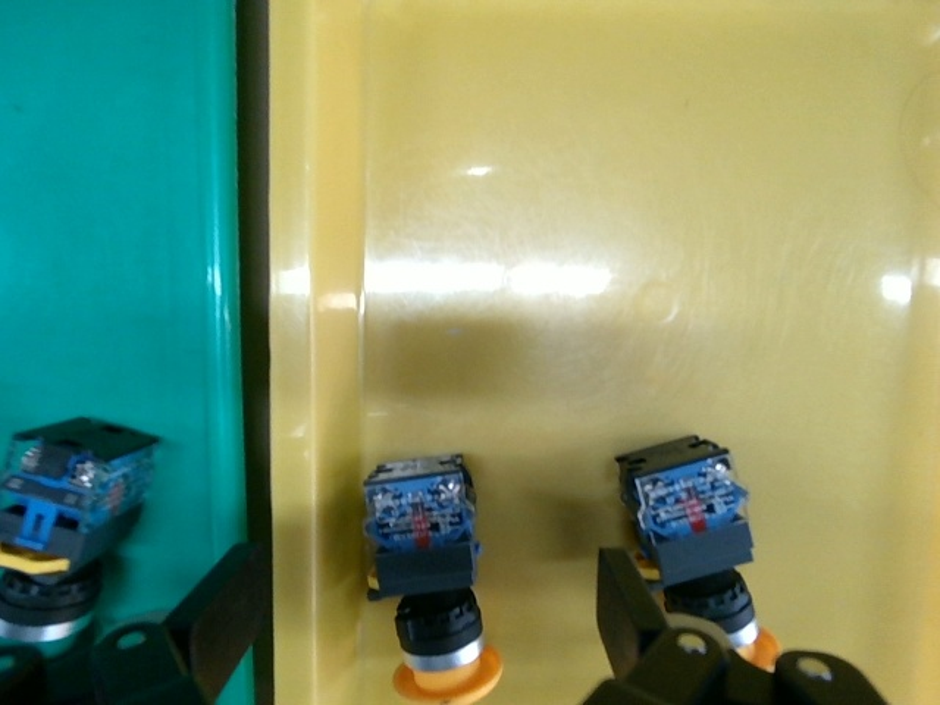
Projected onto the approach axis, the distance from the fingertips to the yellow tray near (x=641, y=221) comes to 0.05 m.
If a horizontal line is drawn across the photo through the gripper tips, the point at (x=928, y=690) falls below it.
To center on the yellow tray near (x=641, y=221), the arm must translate right.
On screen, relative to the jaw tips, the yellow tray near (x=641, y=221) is higher.
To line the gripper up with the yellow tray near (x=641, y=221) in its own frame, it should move 0.07 m right and 0.10 m up.
